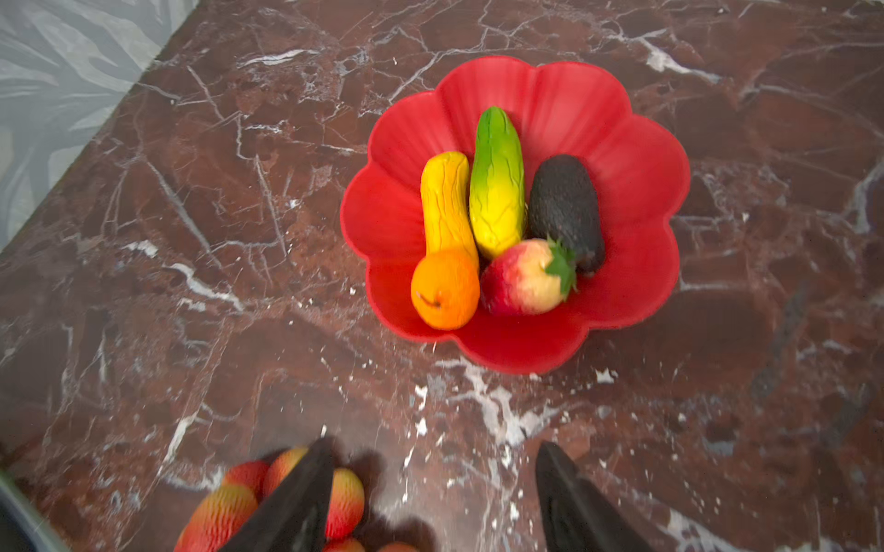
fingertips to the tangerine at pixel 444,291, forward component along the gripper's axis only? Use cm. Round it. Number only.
11
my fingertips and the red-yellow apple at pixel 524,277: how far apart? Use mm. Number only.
139
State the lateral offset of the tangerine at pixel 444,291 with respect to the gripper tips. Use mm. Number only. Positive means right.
11
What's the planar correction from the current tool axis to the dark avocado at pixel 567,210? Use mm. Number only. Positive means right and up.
(101, 26)
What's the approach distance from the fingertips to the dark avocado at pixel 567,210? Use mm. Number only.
159
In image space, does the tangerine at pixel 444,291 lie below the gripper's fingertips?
no
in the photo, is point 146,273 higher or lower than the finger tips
higher
